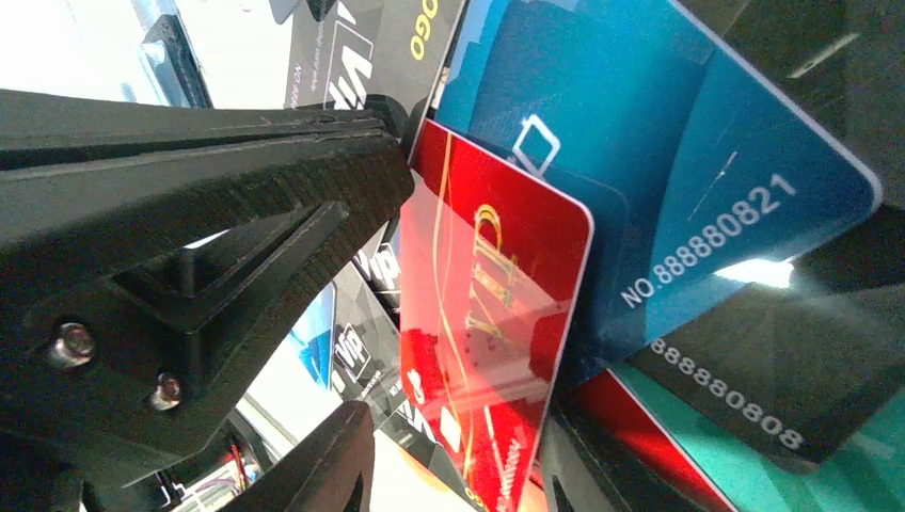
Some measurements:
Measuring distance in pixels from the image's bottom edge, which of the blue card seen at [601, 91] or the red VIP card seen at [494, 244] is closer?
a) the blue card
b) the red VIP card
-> b)
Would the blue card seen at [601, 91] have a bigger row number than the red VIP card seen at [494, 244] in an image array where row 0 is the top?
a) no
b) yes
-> a)
